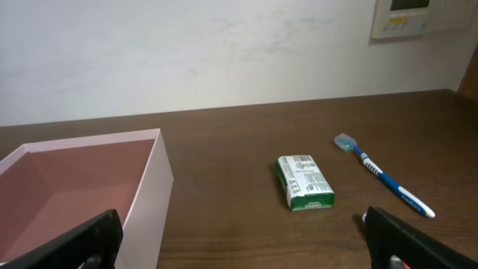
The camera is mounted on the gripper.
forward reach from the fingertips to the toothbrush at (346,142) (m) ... 0.307
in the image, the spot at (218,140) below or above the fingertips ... above
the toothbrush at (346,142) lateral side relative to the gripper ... right
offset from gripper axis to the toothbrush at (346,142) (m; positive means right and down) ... 0.188, 0.118
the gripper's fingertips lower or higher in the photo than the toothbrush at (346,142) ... lower
